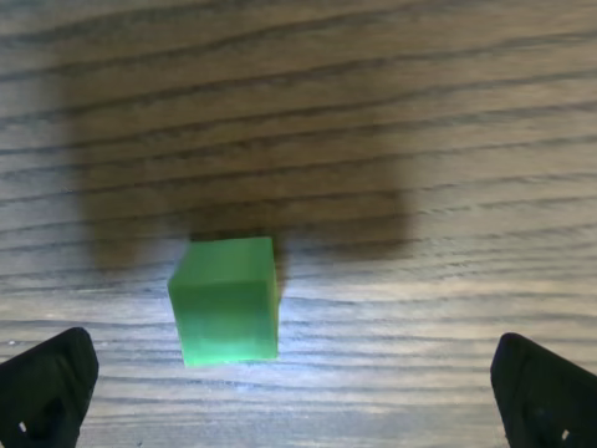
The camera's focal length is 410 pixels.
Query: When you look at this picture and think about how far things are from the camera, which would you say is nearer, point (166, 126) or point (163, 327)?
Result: point (166, 126)
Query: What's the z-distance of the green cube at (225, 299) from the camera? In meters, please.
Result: 0.105 m
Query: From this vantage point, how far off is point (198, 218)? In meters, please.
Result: 0.128 m
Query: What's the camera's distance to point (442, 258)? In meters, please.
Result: 0.136 m
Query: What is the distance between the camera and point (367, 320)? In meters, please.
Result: 0.142 m
